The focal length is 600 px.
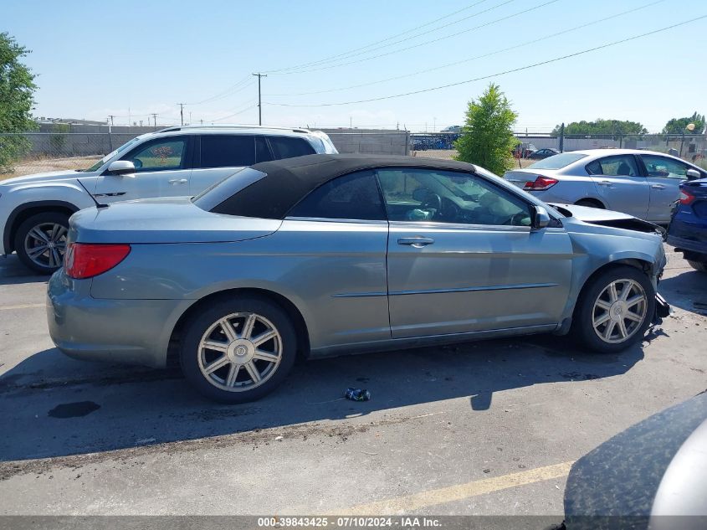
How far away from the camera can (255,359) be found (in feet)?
13.5

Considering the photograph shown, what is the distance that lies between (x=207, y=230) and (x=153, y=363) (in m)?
0.95

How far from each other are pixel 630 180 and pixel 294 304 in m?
8.21

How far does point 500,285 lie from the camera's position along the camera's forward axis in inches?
181

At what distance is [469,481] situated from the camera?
128 inches

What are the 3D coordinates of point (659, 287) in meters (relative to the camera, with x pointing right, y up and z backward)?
(3.81, -0.28, -7.51)

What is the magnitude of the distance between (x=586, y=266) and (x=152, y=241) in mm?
3314

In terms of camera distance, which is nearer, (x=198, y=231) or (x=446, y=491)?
(x=446, y=491)

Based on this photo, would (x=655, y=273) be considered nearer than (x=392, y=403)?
No

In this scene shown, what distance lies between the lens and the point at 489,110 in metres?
15.6

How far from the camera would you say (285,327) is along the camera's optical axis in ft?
13.4

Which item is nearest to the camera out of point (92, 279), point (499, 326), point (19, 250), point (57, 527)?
point (57, 527)

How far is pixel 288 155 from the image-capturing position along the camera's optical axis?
8.48 m

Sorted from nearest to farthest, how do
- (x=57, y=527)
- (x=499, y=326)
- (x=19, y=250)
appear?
(x=57, y=527) → (x=499, y=326) → (x=19, y=250)

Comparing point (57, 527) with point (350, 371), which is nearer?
point (57, 527)

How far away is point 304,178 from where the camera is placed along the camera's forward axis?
440 centimetres

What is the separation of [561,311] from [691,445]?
9.98ft

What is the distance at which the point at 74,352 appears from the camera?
154 inches

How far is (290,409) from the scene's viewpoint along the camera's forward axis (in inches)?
161

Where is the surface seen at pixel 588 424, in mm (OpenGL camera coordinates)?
(1516, -1030, -3887)

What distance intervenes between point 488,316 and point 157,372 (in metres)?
2.59

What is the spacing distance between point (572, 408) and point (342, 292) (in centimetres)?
176

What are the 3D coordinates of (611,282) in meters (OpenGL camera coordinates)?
(2.13, -0.14, -4.97)
